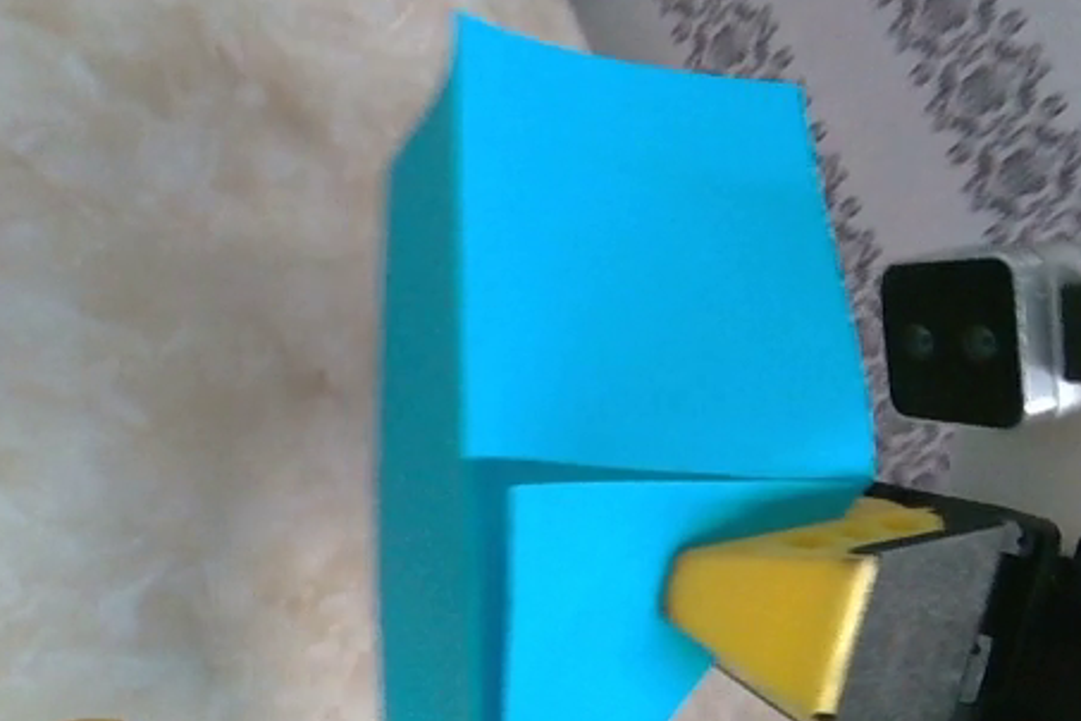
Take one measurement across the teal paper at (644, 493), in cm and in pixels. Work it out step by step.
Physical size ≈ 10.9 cm
Edges: (380, 493), (857, 493)
Apparent size = 857 - 380 = 477 px
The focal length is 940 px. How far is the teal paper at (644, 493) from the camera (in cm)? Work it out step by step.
Distance = focal length · physical size / apparent size = 940 · 10.9 / 477 = 21.5 cm
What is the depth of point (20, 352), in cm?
28.4
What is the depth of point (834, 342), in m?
0.212
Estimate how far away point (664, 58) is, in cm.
72.8
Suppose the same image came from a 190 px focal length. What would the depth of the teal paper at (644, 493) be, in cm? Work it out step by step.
Distance = focal length · physical size / apparent size = 190 · 10.9 / 477 = 4.3 cm
